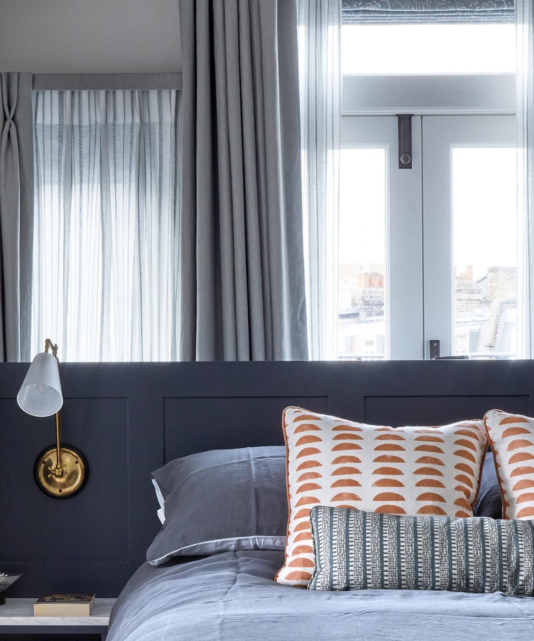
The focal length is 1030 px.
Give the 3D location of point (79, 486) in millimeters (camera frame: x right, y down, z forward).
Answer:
(-592, 522, 3282)

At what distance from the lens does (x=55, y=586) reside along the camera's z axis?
10.7 ft

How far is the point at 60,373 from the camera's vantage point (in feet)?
10.8

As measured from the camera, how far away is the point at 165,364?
332cm

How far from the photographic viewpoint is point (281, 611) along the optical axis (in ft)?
6.90

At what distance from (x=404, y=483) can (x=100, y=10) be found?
6.30ft

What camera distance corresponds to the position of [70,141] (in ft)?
11.2

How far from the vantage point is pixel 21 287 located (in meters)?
3.36

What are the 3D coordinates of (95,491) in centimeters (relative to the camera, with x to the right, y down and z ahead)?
(-55, 54, 331)

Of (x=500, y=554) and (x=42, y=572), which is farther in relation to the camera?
(x=42, y=572)

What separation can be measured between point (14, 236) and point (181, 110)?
684 mm

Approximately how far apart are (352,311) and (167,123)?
88 centimetres

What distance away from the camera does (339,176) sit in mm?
3403

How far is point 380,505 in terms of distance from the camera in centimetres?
265

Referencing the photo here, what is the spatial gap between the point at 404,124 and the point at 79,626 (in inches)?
76.3

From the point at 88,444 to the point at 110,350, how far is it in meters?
0.31

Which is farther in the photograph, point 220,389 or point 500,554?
point 220,389

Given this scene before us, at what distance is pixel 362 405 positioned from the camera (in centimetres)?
333

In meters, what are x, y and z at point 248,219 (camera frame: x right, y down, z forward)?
(-0.06, -0.32, 3.32)

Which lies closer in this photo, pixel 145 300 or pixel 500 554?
pixel 500 554

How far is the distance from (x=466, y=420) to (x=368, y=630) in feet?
4.79
